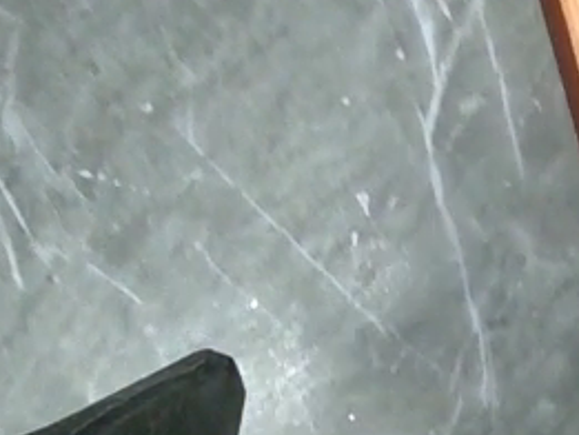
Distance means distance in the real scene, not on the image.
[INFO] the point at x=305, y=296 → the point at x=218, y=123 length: 63 millimetres
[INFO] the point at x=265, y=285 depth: 323 millimetres
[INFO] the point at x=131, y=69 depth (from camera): 302 millimetres
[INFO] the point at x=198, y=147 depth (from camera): 310 millimetres
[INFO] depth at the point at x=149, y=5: 299 millimetres
